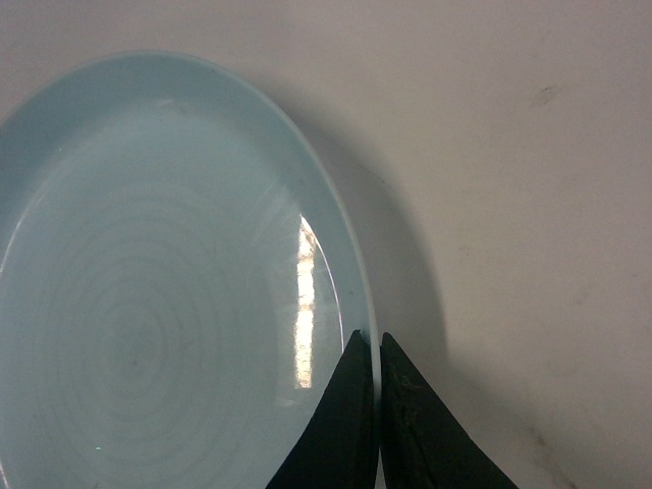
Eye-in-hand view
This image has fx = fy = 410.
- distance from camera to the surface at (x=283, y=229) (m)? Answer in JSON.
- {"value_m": 0.114}
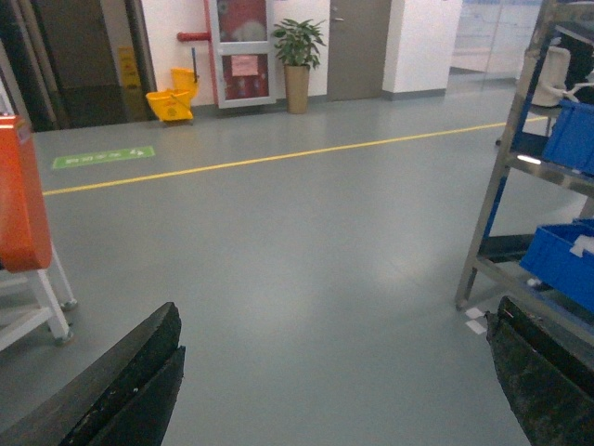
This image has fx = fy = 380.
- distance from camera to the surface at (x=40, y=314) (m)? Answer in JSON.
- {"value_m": 1.276}
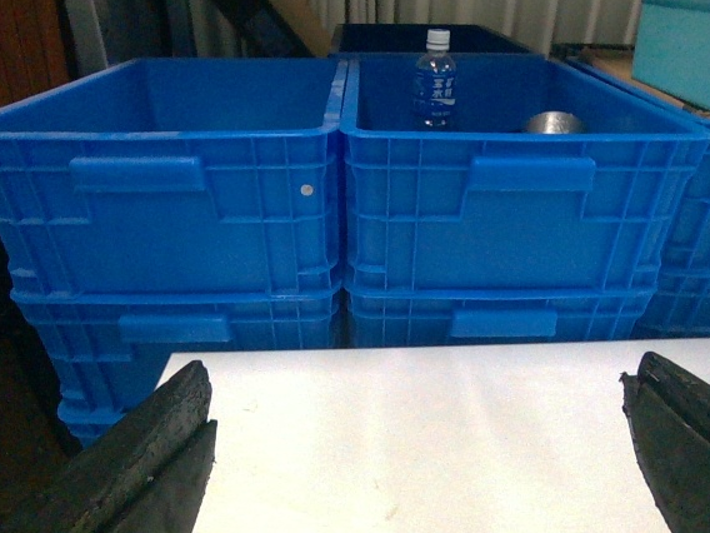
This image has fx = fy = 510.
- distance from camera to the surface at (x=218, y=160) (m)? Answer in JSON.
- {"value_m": 0.408}
